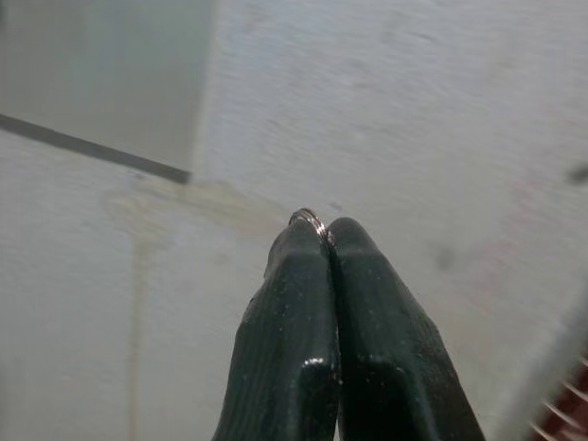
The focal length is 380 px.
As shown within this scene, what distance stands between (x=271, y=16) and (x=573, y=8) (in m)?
0.159

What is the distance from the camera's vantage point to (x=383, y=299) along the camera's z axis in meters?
0.065

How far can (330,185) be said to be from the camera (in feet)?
0.830

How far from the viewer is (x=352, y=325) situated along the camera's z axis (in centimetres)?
6.3

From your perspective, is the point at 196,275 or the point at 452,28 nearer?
the point at 452,28

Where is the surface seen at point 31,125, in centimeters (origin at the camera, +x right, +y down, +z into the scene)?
(-19.2, -7.0, 27.9)

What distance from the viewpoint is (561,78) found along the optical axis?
205mm

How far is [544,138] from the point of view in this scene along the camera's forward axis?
0.714 feet

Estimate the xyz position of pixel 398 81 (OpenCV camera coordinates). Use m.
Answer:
(0.061, -0.081, 0.221)

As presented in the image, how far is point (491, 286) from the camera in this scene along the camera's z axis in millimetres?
257

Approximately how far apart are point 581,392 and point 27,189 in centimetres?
42.6

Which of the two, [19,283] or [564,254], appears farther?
[19,283]

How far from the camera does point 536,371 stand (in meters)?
0.275

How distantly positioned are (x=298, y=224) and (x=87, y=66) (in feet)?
0.753

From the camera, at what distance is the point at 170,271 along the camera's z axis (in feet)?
1.006

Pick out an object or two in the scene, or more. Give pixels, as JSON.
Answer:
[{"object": "key ring", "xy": [308, 220]}]

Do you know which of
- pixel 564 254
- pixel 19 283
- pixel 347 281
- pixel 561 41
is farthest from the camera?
pixel 19 283

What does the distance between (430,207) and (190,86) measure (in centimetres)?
17.2
